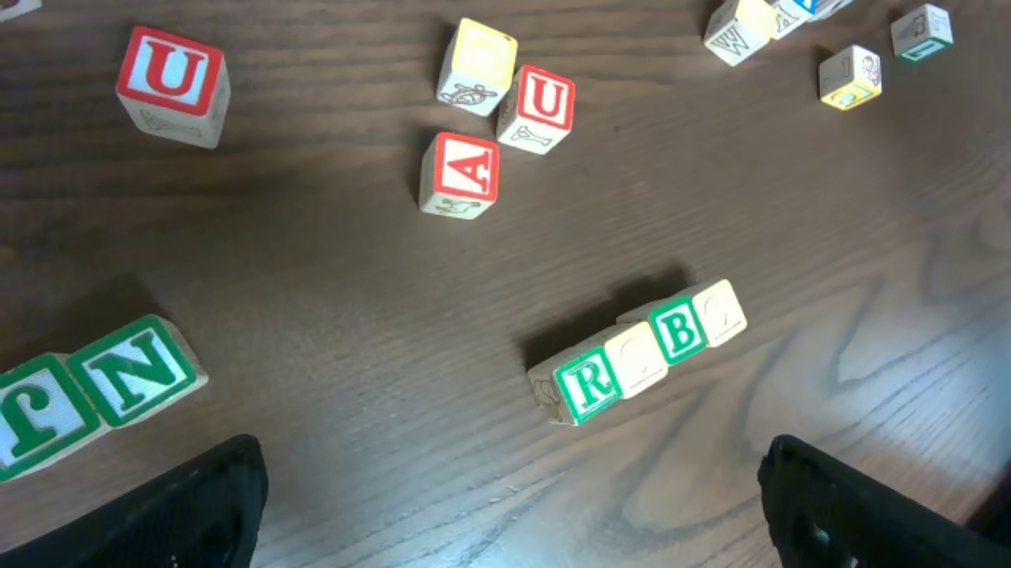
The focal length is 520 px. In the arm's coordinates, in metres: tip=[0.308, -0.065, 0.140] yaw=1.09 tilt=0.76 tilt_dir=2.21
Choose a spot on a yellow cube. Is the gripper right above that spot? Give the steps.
Yellow cube: at (850, 71)
Where the gripper would land: (377, 424)
Error right in the picture ≈ 0.314 m
Error up in the picture ≈ 0.245 m
Picture right, in the arm's axes = (cos(yaw), sin(yaw)) = (cos(1.09), sin(1.09)) = (0.462, 0.887)
Picture up, in the arm's axes = (-sin(yaw), cos(yaw)) = (-0.887, 0.462)
Move = error right × picture right + error up × picture up = 0.314 × (0.462, 0.887) + 0.245 × (-0.887, 0.462) = (-0.072, 0.392) m
New position = tip + move = (0.308, -0.065) + (-0.072, 0.392) = (0.236, 0.327) m
Length of the move = √((-0.072)² + 0.392²) = 0.399 m
Lined up (within 0.02 m)? 0.399 ≥ 0.02, so no
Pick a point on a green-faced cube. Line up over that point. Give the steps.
Green-faced cube: at (135, 369)
Where the gripper would land: (377, 424)
Error right in the picture ≈ -0.088 m
Error up in the picture ≈ 0.021 m
Picture right, in the arm's axes = (cos(yaw), sin(yaw)) = (cos(1.09), sin(1.09)) = (0.462, 0.887)
Picture up, in the arm's axes = (-sin(yaw), cos(yaw)) = (-0.887, 0.462)
Move = error right × picture right + error up × picture up = -0.088 × (0.462, 0.887) + 0.021 × (-0.887, 0.462) = (-0.059, -0.068) m
New position = tip + move = (0.308, -0.065) + (-0.059, -0.068) = (0.249, -0.133) m
Length of the move = √((-0.059)² + (-0.068)²) = 0.090 m
Already lined up (within 0.02 m)? 0.090 ≥ 0.02, so no
